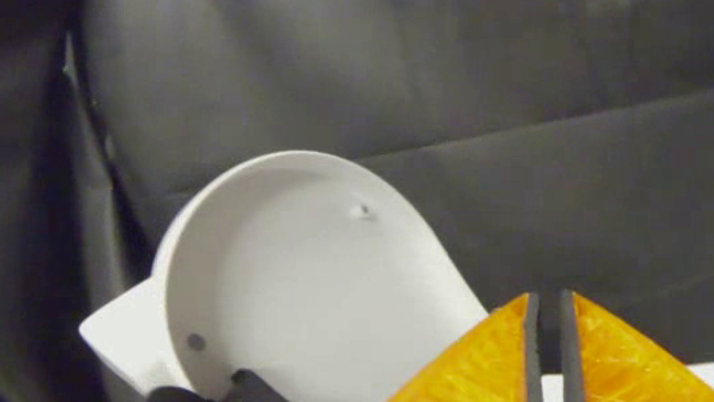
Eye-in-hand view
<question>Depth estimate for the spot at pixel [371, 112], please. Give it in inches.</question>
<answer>23.2 inches or so.</answer>
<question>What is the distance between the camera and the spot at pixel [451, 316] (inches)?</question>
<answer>The spot at pixel [451, 316] sits about 19.2 inches away.</answer>
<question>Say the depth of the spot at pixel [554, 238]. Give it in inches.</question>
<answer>Approximately 24.3 inches.</answer>
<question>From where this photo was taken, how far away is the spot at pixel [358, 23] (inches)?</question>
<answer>Close to 21.4 inches.</answer>
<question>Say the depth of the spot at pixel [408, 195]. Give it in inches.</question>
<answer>The depth is 24.8 inches.</answer>
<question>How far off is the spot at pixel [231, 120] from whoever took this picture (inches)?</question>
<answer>It's about 24.8 inches away.</answer>
